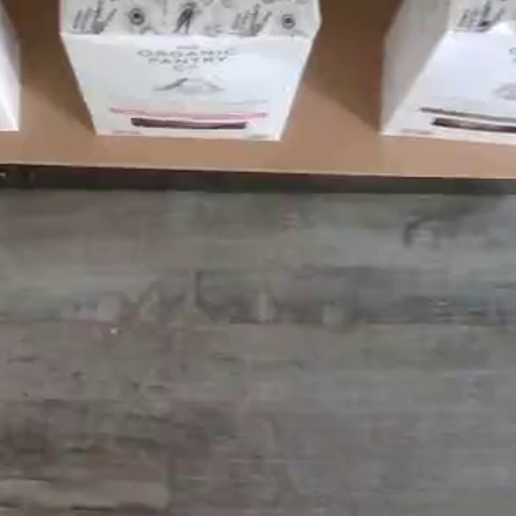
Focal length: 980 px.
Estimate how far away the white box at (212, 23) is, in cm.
45.8
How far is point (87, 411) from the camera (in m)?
0.68
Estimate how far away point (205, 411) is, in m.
0.68
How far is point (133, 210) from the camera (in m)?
0.70
